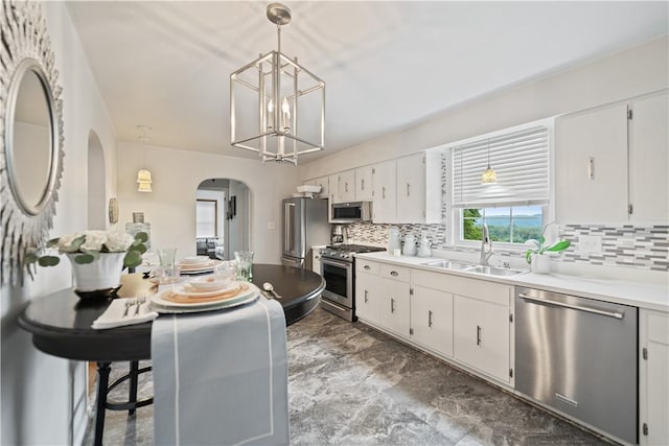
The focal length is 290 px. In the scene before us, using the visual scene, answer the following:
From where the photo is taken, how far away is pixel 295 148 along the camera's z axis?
182 centimetres

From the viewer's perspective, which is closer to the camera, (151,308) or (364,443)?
(151,308)

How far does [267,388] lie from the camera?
39.1 inches

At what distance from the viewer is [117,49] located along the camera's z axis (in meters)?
1.93

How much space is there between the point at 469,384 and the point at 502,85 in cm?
251

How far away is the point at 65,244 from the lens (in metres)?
1.07

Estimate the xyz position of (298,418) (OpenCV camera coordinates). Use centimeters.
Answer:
(-25, 133, 194)

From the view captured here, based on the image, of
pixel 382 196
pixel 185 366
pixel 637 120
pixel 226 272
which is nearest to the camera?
pixel 185 366

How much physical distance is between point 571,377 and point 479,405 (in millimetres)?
624

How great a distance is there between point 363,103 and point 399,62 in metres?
0.79

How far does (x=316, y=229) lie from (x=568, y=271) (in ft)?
11.3

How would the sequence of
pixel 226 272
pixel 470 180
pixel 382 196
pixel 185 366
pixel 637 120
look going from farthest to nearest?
pixel 382 196
pixel 470 180
pixel 637 120
pixel 226 272
pixel 185 366

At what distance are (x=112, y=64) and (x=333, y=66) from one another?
5.38ft

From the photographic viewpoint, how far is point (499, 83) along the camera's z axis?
7.79ft

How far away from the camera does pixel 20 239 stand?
3.25ft

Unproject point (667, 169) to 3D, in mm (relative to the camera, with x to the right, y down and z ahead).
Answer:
(2027, -325, 1741)

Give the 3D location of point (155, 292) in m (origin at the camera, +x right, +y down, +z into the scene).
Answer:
(-0.80, 0.31, 1.27)

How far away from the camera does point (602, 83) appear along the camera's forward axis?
2.02 metres

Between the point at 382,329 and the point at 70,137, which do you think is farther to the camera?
the point at 382,329

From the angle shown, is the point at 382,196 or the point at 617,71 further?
the point at 382,196

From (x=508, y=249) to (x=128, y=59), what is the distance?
11.7 ft

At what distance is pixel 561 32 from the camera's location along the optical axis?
1.76m

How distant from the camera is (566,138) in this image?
7.13 feet
